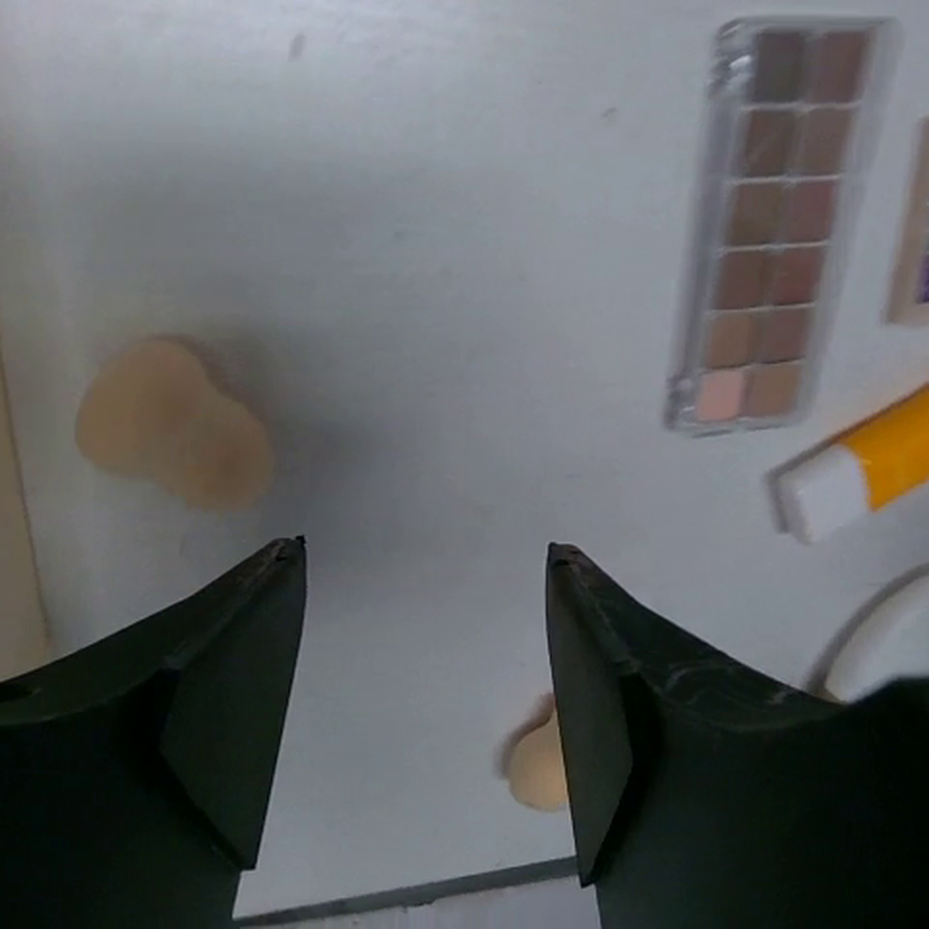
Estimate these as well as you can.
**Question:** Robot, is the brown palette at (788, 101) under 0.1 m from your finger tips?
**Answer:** nope

